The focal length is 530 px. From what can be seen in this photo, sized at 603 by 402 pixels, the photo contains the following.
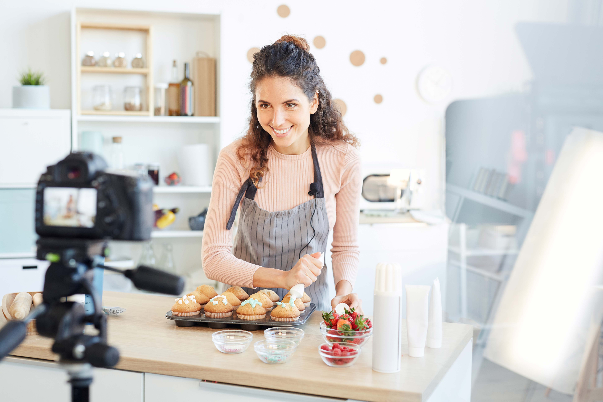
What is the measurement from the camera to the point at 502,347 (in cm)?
351

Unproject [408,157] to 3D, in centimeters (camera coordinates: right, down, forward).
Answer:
(74, -31, 368)

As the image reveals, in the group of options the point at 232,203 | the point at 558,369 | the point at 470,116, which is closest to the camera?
the point at 232,203

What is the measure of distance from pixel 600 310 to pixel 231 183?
2.18m

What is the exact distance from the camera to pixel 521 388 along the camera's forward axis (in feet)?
9.92

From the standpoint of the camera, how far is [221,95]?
313 centimetres

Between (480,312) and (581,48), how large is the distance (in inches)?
73.8

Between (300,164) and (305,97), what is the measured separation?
251 millimetres

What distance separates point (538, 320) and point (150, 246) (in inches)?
98.3

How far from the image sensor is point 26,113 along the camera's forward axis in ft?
9.36

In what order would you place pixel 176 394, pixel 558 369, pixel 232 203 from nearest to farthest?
pixel 176 394
pixel 232 203
pixel 558 369

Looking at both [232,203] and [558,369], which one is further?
[558,369]

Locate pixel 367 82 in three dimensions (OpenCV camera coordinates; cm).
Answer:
(45, -81, 359)

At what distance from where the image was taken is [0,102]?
3.12m

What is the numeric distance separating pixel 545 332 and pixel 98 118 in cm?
300

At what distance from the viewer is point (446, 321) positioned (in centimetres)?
374

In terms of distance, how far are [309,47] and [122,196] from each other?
1150 mm

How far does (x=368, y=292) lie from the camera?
3164 mm

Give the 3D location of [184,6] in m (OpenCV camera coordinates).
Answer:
(-0.73, -1.22, 3.31)

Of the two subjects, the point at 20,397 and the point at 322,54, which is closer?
the point at 20,397

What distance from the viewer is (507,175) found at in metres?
3.75

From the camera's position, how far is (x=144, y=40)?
3213 millimetres

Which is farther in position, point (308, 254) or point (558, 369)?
point (558, 369)
